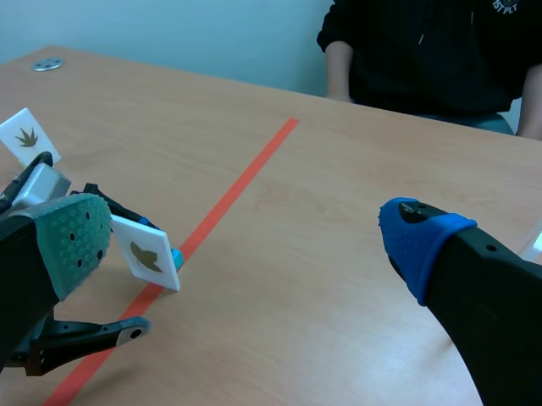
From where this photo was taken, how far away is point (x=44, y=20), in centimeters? 86.0
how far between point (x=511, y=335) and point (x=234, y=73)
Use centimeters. 107.7
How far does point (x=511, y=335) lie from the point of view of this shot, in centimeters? 6.4
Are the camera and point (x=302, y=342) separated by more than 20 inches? No.
